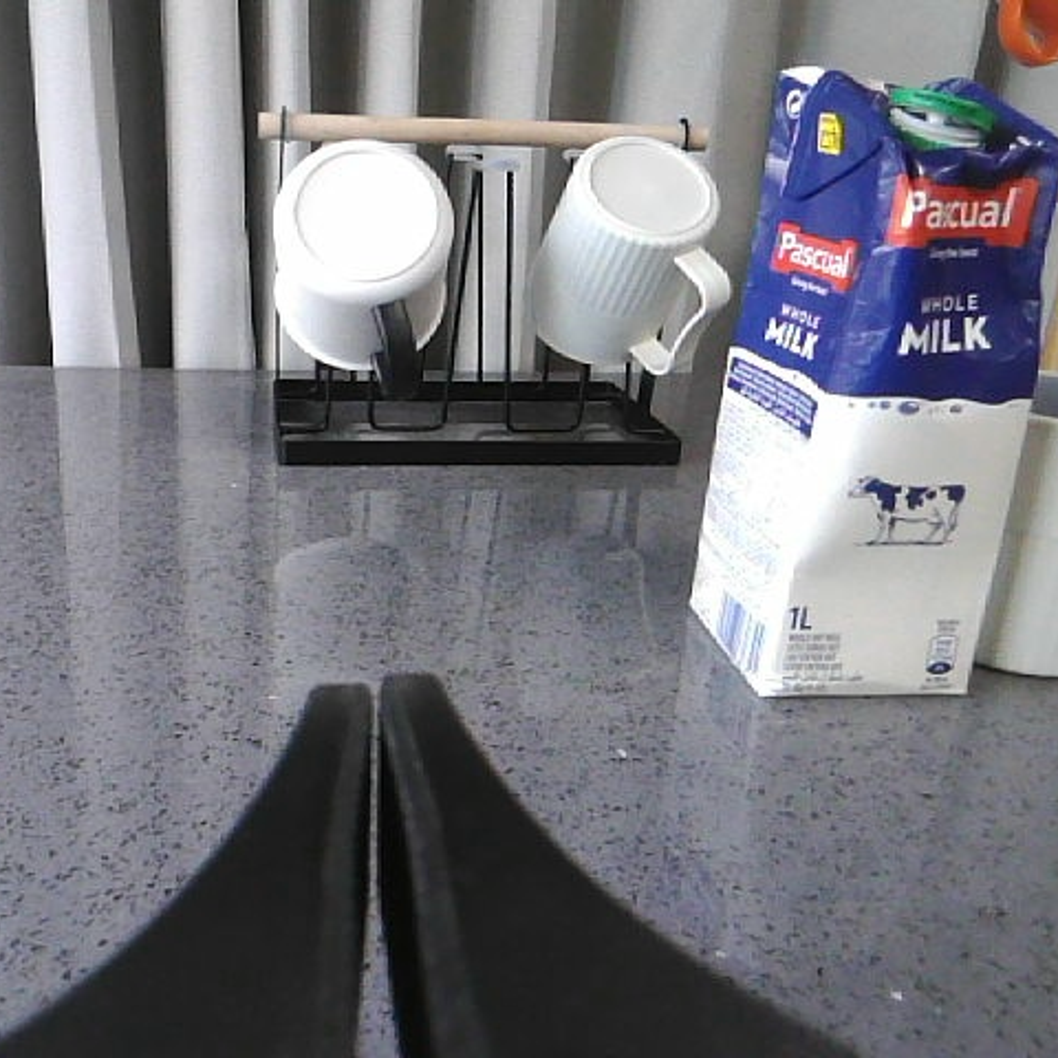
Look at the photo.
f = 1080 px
Does this frame include the milk? Answer yes or no.

yes

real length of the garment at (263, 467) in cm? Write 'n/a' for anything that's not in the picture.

n/a

